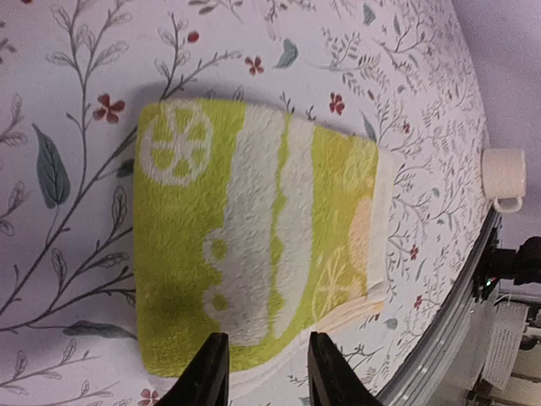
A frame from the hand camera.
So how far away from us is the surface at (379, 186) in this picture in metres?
0.196 meters.
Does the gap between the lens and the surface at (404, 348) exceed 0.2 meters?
Yep.
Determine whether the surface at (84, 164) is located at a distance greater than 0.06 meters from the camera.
Yep.
